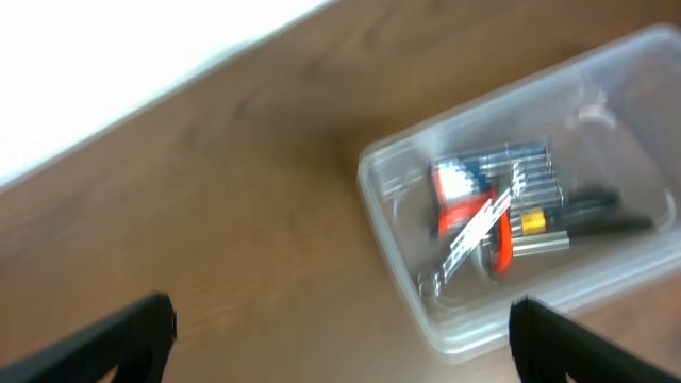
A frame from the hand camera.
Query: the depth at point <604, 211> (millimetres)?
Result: 354 mm.
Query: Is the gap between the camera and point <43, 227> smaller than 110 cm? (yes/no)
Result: Yes.
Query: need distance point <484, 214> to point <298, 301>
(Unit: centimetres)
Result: 22.9 cm.
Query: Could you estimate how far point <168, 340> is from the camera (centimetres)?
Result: 9.4 cm.
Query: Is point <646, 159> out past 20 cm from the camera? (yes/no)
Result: Yes.
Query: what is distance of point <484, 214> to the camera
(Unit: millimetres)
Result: 371 mm.
